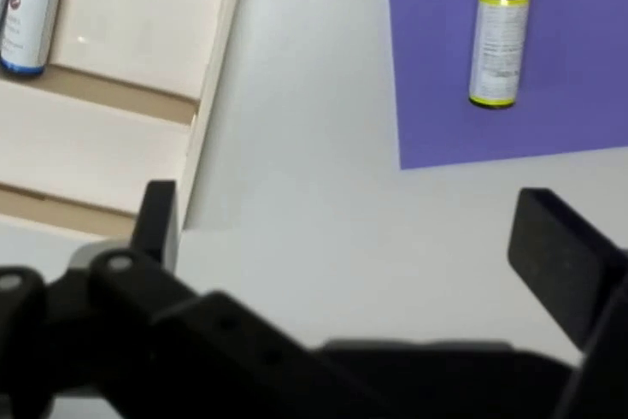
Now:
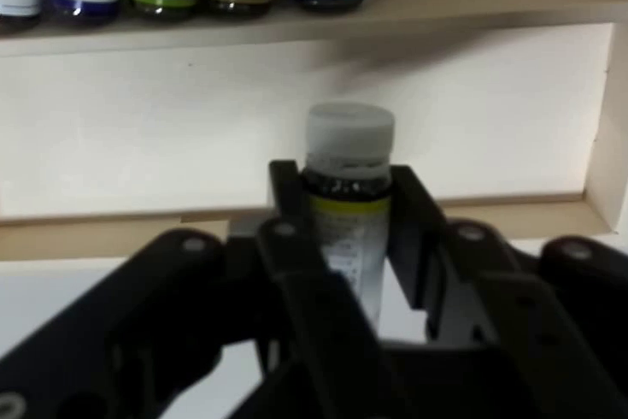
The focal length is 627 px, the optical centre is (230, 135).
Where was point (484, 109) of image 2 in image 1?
[114, 156]
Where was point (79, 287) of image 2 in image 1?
out of view
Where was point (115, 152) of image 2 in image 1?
out of view
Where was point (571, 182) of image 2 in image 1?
hidden
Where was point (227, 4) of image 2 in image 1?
out of view
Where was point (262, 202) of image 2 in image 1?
out of view
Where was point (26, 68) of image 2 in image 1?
out of view
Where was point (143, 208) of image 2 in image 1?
out of view
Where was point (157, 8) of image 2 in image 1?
out of view
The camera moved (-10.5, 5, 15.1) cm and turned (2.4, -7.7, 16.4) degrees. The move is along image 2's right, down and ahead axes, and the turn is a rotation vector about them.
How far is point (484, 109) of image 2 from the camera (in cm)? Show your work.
Same point in image 1: (114, 156)
Lens distortion: small
Corrected for the turn = (114, 156) rotated by (-2.4, 7.7, -16.4) degrees = (212, 201)
Parallax in x = 212 - 484 = -272 px
Pixels from centre = 212 - 230 = -18 px
Depth = (focal length * move right - pixels from centre * move ahead) / parallax = (627 * (-10.5) - (-18) * 15.1) / (-272) = (-6583.5 - (-271.8)) / (-272) = -6311.7 / (-272) = 23.2 cm
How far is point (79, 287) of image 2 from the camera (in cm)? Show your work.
Same point in image 1: out of view, so can't triangulate
Estimated depth ≈ 28.0 cm
